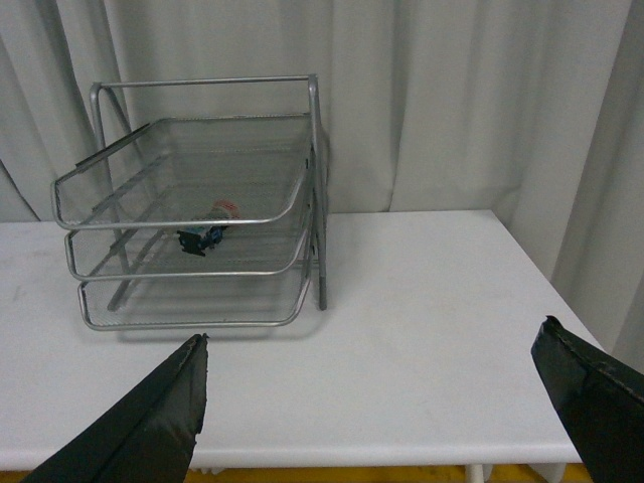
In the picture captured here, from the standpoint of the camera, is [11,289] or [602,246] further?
[602,246]

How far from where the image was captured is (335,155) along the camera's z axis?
2.182 ft

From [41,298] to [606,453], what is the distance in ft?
2.095

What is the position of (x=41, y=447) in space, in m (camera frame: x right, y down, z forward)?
(-0.256, 0.183, 0.362)

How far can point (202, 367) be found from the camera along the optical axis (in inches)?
3.91

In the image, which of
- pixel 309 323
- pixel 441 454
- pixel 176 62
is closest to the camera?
pixel 441 454

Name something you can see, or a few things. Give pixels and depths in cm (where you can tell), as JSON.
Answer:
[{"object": "rack", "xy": [314, 181], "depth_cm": 48.4}, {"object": "button", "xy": [206, 229]}]

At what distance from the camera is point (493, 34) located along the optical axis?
568 millimetres

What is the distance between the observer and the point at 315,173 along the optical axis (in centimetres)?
48.1

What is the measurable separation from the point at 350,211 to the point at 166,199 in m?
0.321

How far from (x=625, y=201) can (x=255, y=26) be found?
62.8 cm

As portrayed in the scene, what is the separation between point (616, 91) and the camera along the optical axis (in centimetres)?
58.5

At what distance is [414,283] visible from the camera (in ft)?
1.830

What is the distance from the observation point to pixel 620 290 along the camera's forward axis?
668 millimetres

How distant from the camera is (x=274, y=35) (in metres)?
0.566

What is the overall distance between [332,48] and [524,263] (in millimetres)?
423

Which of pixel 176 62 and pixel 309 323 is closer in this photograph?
pixel 309 323

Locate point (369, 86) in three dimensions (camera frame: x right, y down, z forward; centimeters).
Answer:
(7.1, -24.2, 60.4)
